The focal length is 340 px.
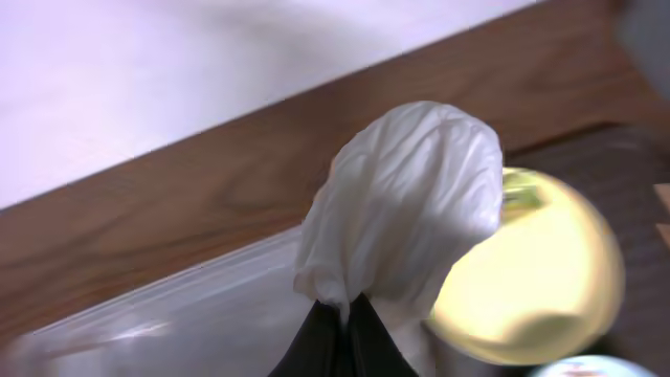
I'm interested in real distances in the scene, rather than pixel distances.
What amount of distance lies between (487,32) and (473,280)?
0.303 m

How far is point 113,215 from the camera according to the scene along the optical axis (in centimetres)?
42.4

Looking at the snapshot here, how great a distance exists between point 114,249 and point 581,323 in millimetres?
513

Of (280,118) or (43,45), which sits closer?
(43,45)

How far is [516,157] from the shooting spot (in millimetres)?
371

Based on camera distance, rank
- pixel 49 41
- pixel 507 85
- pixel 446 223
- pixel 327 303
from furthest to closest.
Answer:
pixel 507 85 > pixel 49 41 > pixel 446 223 > pixel 327 303

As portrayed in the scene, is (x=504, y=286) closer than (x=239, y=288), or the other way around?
(x=504, y=286)

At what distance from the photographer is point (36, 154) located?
37.1 centimetres

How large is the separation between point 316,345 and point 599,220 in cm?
38.5

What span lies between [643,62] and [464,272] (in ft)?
1.051

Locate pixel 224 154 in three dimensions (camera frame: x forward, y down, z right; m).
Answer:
(0.426, -0.044, -0.142)

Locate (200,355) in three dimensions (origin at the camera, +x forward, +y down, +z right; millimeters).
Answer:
(358, 177, -146)

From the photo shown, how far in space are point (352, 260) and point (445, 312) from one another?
0.912 ft

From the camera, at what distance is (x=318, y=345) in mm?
66

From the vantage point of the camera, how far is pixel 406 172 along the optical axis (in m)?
0.104

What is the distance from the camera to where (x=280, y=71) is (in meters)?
0.384

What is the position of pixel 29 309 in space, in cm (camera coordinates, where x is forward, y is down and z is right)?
(40.3, 14.4, -36.9)

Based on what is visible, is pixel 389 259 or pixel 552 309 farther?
pixel 552 309

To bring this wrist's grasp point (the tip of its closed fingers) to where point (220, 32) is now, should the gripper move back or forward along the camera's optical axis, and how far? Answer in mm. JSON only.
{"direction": "forward", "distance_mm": 213}

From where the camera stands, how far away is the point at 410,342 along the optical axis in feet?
1.090

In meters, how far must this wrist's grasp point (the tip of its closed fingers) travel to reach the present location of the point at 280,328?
0.289

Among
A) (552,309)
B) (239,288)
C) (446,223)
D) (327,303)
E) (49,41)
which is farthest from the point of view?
(239,288)

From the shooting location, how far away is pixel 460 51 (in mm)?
421

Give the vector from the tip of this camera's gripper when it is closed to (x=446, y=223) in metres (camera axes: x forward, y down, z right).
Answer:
(0.010, -0.023, 0.035)

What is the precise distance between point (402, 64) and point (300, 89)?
0.431 ft

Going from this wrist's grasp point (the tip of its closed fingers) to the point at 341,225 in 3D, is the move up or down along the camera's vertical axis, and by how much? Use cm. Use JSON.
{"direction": "up", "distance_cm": 2.3}

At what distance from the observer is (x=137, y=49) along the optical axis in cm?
29.4
